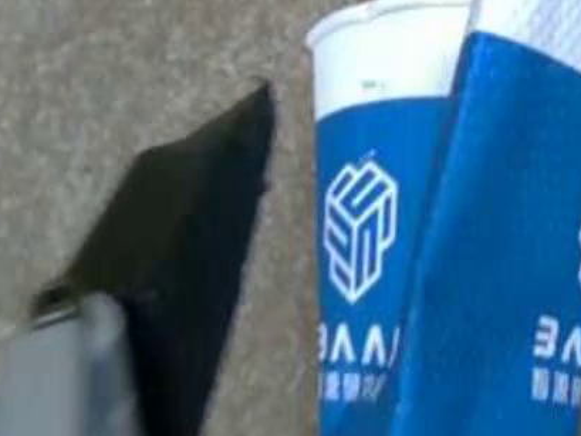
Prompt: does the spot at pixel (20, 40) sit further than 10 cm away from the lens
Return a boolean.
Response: True

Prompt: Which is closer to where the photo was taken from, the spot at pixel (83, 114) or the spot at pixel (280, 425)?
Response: The spot at pixel (280, 425)

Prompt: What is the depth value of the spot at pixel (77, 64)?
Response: 26.9 cm

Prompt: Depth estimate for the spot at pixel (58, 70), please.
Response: 27.3 cm

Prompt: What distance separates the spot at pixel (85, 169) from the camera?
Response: 26.2 cm

